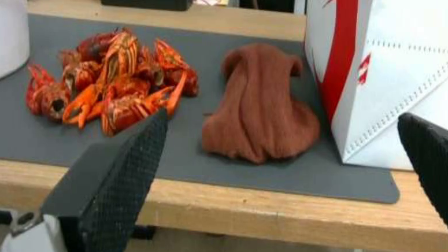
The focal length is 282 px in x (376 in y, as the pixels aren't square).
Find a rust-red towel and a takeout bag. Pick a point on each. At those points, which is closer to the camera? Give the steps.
Rust-red towel: at (260, 106), depth ≈ 28.8 cm
Takeout bag: at (419, 25), depth ≈ 24.7 cm
Comparison: 24.7 < 28.8
Closer to the camera: takeout bag
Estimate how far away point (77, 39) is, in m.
0.53
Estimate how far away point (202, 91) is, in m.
0.40
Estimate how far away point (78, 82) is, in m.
0.33
